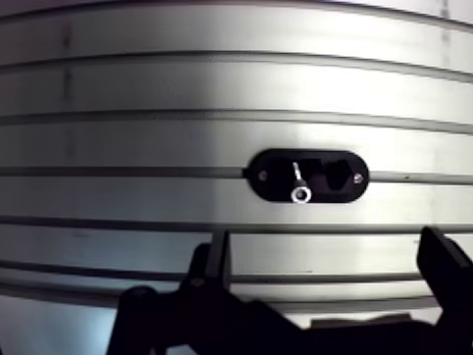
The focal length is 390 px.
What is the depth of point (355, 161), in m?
0.330
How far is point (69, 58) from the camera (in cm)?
30.7
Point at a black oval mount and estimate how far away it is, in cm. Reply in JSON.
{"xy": [332, 172], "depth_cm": 31.9}
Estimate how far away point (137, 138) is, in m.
0.326
